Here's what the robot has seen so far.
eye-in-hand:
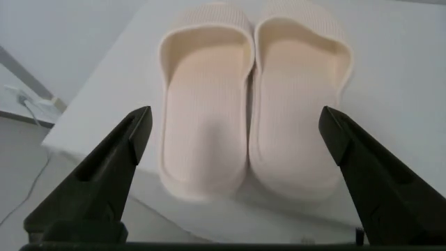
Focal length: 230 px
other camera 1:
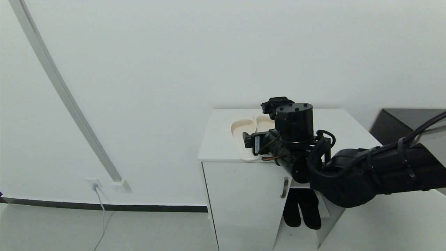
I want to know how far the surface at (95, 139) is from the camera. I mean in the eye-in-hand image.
about 241 mm
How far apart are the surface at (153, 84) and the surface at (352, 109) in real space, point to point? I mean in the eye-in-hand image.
about 229 mm
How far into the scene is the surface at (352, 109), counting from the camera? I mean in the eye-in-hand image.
about 246 mm
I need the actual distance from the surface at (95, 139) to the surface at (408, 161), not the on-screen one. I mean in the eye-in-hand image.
about 311 mm
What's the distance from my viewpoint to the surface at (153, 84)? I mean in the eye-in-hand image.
about 277 mm
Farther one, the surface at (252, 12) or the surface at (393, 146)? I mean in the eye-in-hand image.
the surface at (252, 12)
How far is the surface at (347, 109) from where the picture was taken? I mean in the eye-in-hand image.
about 247 mm
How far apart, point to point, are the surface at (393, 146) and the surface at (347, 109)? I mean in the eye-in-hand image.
about 55 mm
